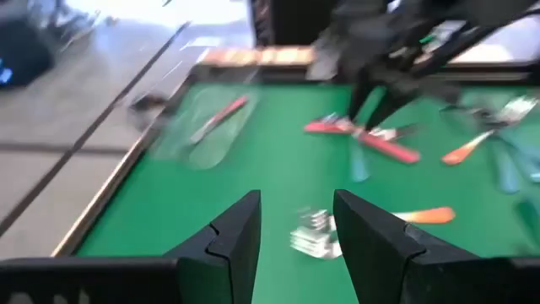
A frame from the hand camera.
If the camera pans right, does the orange-tipped handle seen at x=437, y=215 leave the frame earlier or later than whatever is at the centre right now?
Answer: later
Viewing this photo on a small screen that starts at the top and scrolls down, which of the pink handle seen at x=406, y=155 or the orange-tipped handle seen at x=437, y=215 comes into view last?
Answer: the orange-tipped handle
